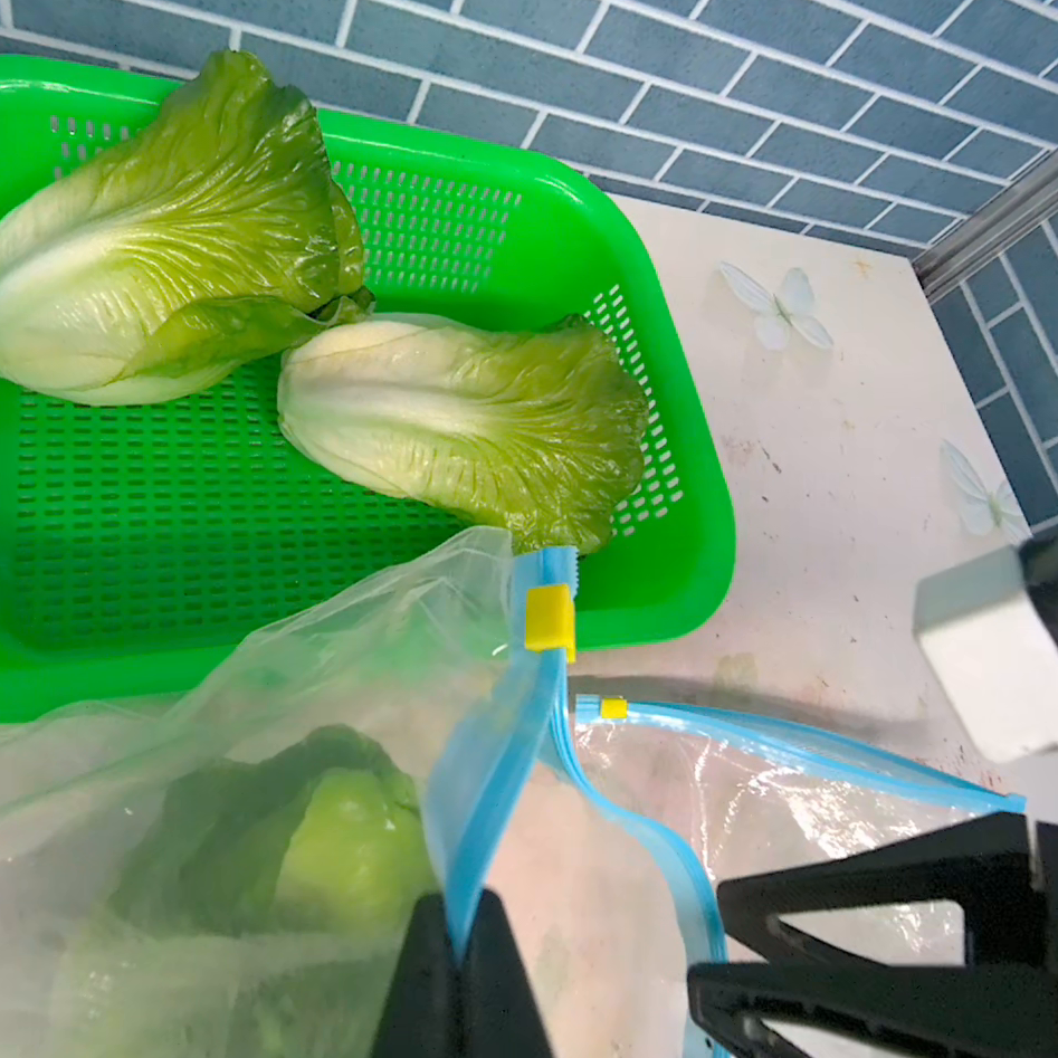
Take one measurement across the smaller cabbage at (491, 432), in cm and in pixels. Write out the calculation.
Actual span ~ 17.3 cm
Edge pixels: (280, 426), (644, 438)
Span in the image = sqrt((644 - 280)**2 + (438 - 426)**2) = 364 px
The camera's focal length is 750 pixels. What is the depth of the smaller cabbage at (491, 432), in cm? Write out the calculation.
Depth = focal length * actual span / span in the image = 750 * 17.3 / 364 = 35.6 cm
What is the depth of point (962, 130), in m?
0.617
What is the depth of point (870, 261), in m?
0.728
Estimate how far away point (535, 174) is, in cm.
41.6
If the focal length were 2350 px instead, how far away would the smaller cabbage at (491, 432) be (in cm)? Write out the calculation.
Depth = focal length * actual span / span in the image = 2350 * 17.3 / 364 = 111.7 cm
